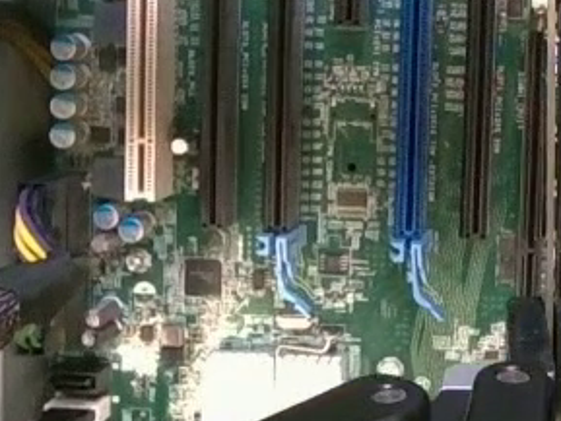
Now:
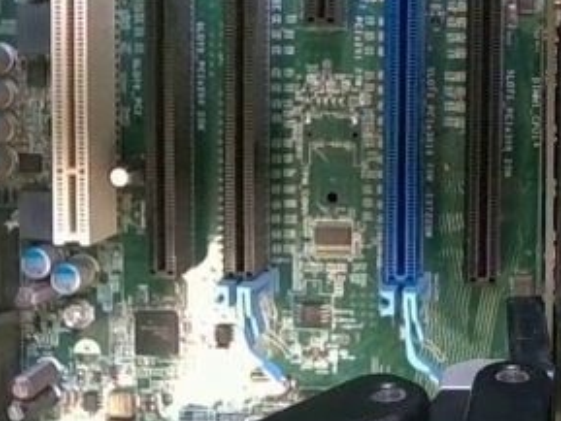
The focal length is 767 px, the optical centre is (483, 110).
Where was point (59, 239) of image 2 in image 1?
[129, 196]
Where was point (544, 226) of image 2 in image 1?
[525, 193]
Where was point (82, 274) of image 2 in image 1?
[144, 226]
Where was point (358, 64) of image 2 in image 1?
[376, 59]
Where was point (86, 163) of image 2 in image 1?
[153, 135]
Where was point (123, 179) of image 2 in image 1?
[182, 148]
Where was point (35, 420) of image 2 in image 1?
[100, 348]
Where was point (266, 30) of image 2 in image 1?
[301, 28]
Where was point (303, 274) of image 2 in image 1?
[327, 230]
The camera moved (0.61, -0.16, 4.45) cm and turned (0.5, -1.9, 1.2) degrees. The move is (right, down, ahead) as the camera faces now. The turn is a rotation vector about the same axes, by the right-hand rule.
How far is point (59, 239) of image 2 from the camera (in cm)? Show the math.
In image 1: (129, 196)
Lens distortion: small
Without the rotation = (129, 196) rotated by (-0.5, 1.9, -1.2) degrees = (161, 209)
Shift in x = 161 - 59 = 102 px
Pixels from centre = 161 - 483 = -322 px
Depth = (focal length × move right - pixels from centre × move ahead) / shift = (767 × 0.61 - (-322) × 4.45) / 102 = (467.87 - (-1432.9)) / 102 = 1900.77 / 102 = 18.6 cm
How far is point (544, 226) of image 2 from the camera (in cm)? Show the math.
In image 1: (525, 193)
Lens distortion: small
Without the rotation = (525, 193) rotated by (-0.5, 1.9, -1.2) degrees = (552, 199)
Shift in y = 199 - 226 = -27 px
Pixels from centre = 199 - 110 = 89 px
Depth = (focal length × move down - pixels from centre × move ahead) / shift = (767 × (-0.16) - 89 × 4.45) / (-27) = (-122.72 - 396.05) / (-27) = -518.77 / (-27) = 19.2 cm
